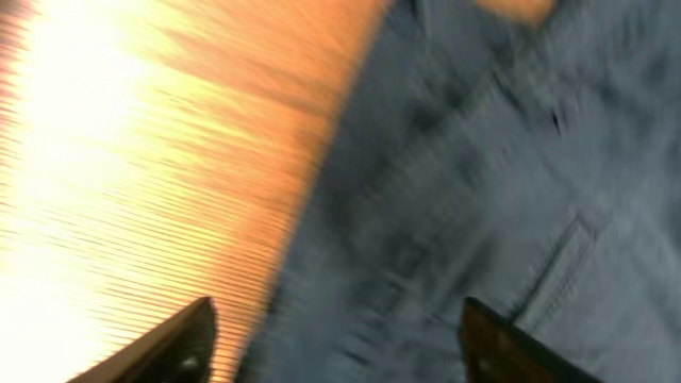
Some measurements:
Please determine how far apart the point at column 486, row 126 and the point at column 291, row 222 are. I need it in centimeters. about 10.3 cm
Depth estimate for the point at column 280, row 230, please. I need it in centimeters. about 14.5 cm
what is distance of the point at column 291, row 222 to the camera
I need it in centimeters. about 14.6 cm
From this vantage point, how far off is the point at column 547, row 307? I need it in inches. about 7.6 in
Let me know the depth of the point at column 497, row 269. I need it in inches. about 7.0 in
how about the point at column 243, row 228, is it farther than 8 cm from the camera yep
